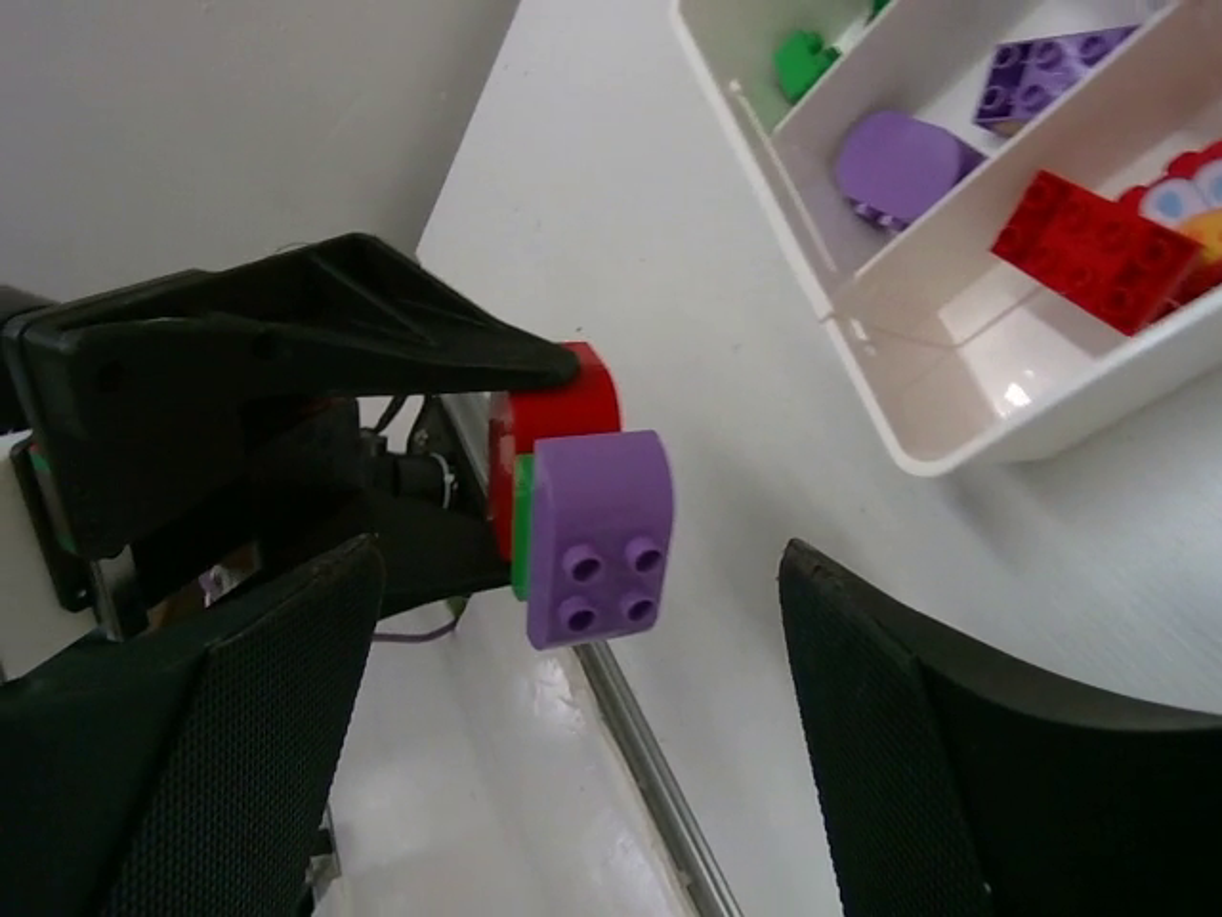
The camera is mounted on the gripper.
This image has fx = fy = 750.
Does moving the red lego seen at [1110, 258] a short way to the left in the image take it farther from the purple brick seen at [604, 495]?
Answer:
no
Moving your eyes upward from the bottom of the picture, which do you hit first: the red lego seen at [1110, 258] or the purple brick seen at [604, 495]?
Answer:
the purple brick
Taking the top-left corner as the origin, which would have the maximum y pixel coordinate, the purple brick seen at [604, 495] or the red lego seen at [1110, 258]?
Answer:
the purple brick
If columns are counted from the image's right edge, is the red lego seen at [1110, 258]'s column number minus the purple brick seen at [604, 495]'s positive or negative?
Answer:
negative
